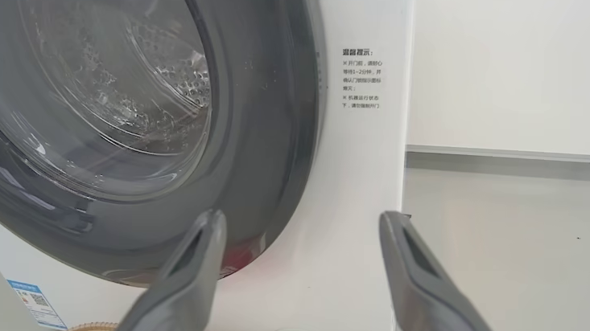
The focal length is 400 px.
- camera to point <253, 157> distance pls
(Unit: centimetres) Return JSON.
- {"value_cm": 32.0}
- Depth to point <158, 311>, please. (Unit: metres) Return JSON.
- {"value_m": 0.075}
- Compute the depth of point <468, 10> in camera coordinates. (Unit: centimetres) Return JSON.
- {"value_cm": 83.7}
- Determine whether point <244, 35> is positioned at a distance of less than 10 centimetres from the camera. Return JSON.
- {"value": false}
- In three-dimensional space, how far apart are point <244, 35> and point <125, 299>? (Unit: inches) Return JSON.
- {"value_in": 16.2}
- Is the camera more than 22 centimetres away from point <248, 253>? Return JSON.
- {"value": true}
